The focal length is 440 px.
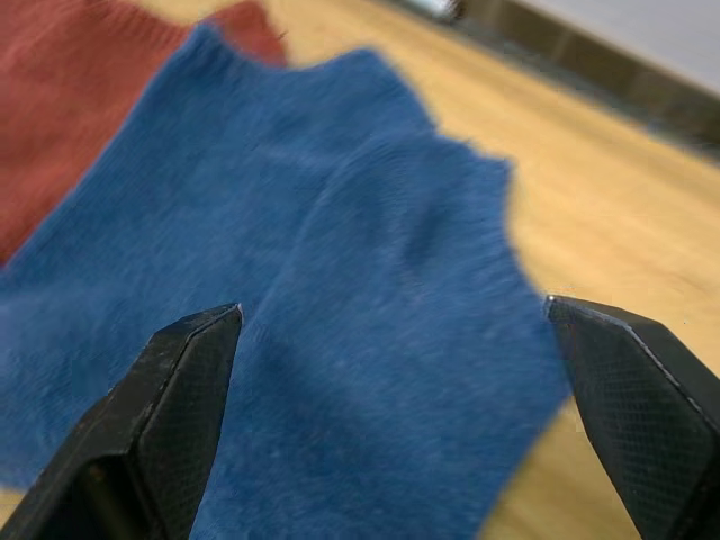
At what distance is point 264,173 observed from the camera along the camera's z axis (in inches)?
5.38

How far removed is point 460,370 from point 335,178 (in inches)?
2.55

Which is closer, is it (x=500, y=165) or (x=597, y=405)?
(x=597, y=405)

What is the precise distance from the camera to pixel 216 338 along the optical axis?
8.5 centimetres

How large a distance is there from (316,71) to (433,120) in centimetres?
4.6

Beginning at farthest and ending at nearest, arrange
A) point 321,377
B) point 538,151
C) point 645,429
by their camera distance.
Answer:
point 538,151 > point 321,377 > point 645,429

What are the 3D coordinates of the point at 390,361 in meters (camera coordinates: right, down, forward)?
(0.008, 0.023, 0.107)

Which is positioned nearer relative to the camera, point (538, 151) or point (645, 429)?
point (645, 429)

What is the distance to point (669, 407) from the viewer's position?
0.063 meters

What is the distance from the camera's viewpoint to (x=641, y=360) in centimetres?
7.0

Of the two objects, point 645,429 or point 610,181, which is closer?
point 645,429

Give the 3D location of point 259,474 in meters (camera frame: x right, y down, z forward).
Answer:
(-0.022, 0.045, 0.095)

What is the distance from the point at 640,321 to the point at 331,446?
2.67 inches

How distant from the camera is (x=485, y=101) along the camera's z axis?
0.510 ft

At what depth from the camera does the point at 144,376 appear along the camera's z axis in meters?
0.067

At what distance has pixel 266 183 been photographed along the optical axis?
13.5 cm

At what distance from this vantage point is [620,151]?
0.146 metres

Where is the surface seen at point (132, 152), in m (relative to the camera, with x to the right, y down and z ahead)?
(-0.074, -0.037, 0.142)

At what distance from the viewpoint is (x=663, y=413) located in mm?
65

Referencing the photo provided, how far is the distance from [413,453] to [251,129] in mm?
110

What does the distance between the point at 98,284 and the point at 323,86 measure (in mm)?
94

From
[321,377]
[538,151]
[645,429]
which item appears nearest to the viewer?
[645,429]

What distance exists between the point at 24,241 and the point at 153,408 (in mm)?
107
